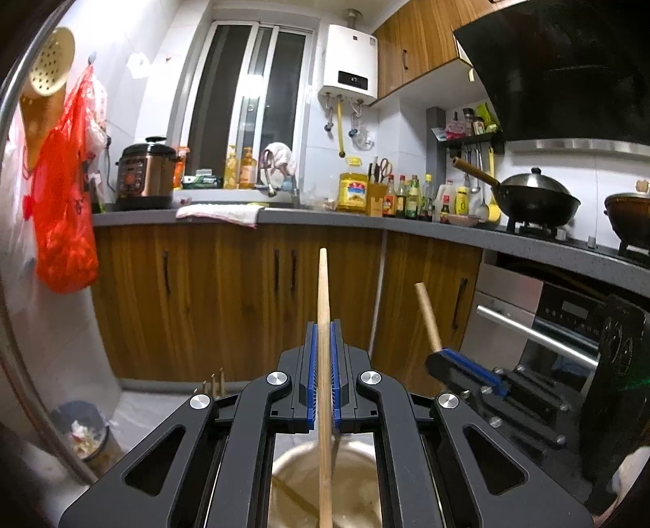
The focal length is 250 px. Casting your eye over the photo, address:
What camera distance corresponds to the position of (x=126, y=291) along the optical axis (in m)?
0.704

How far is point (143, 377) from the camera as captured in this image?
0.794m

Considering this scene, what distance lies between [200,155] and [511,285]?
1.613 m

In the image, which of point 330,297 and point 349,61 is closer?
point 330,297

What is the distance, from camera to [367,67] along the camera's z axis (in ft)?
3.860

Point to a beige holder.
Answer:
(293,471)

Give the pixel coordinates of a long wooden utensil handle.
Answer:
(323, 284)

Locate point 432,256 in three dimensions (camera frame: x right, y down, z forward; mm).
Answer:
(338, -39, 747)

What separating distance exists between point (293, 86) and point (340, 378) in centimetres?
185.3

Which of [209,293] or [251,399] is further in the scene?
[209,293]

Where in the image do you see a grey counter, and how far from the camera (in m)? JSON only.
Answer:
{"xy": [325, 217], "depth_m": 0.883}

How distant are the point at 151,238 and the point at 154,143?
408 mm

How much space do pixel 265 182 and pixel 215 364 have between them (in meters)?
0.896

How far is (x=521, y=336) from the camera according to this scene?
43.5 centimetres

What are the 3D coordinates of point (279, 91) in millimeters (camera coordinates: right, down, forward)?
(-313, -1193, 1365)

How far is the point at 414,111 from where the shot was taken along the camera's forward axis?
1.250 metres

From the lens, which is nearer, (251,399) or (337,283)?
(251,399)

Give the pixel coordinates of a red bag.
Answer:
(65, 202)

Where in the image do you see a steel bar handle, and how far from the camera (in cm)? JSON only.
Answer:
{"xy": [536, 332], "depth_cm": 36.9}

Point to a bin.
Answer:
[87, 435]

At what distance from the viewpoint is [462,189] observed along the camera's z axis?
3.777ft

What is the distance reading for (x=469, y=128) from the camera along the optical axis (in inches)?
38.26

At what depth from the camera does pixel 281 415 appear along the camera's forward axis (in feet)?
0.208
